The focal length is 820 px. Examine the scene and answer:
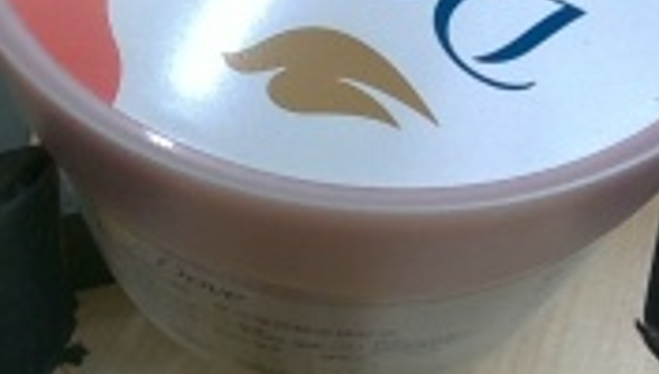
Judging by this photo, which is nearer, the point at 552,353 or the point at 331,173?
the point at 331,173

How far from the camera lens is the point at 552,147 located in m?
0.067

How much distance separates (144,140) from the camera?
6.7cm

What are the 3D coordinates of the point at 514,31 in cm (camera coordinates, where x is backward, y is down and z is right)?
(-7.2, -1.4, 1.6)

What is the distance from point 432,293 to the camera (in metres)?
0.080

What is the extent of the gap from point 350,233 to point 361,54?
1.6 cm

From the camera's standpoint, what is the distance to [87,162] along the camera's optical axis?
0.074 meters

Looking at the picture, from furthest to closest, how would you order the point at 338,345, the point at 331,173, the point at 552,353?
1. the point at 552,353
2. the point at 338,345
3. the point at 331,173

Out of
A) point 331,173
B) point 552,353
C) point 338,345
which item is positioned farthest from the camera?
point 552,353

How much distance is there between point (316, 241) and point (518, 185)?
17mm

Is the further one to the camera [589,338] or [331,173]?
[589,338]

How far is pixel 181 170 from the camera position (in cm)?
6.5

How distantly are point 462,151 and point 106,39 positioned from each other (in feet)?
0.106

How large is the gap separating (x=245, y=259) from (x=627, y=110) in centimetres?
3.6

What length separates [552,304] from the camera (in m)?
0.212

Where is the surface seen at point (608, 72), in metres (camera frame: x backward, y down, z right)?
(-0.071, -0.010, 0.024)

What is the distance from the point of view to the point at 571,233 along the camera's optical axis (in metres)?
0.077

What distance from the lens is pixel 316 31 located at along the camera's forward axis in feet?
0.235

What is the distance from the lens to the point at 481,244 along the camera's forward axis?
0.071 meters

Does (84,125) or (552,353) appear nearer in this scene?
(84,125)

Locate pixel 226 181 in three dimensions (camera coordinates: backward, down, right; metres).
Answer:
(-0.065, 0.000, -0.008)
